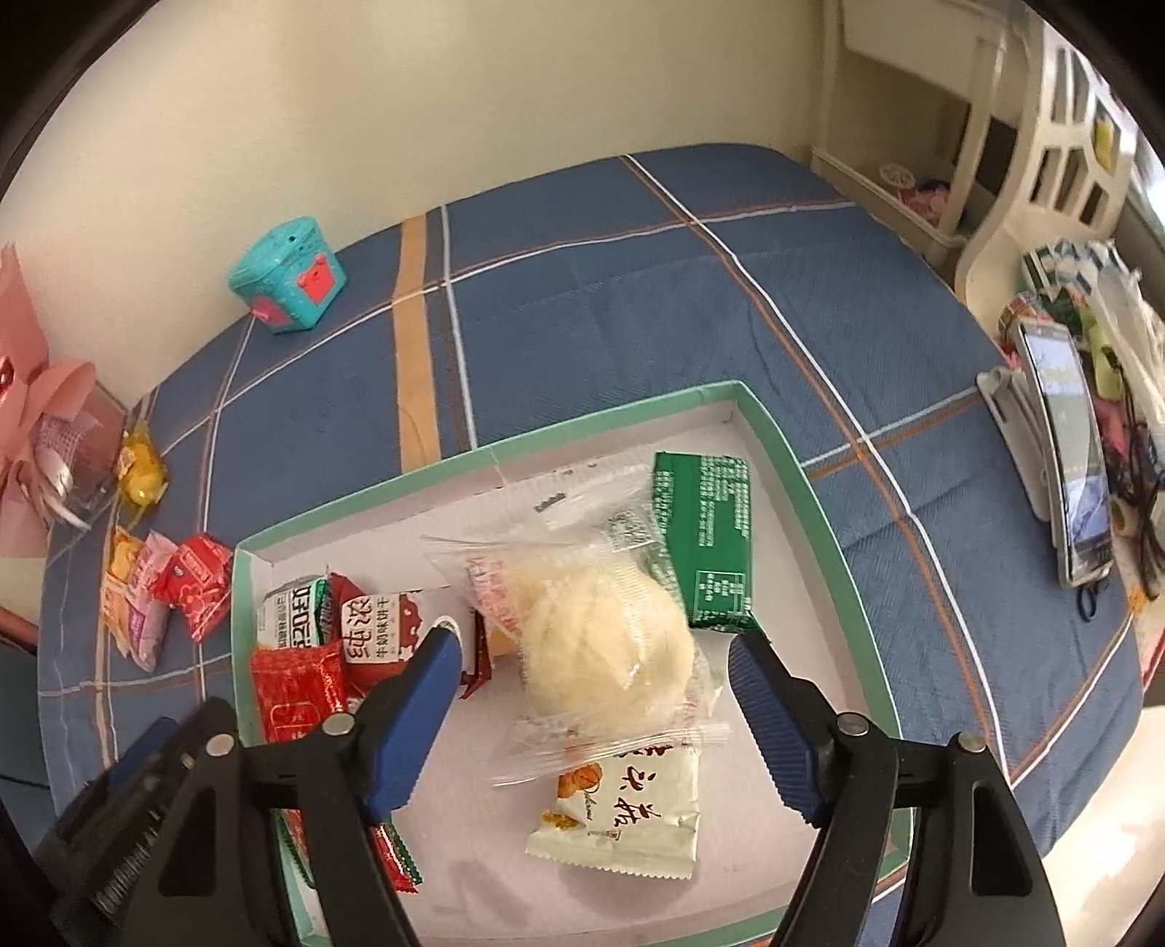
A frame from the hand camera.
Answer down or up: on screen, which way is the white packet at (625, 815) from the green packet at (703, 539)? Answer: Down.
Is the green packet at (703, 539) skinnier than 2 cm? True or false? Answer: False.
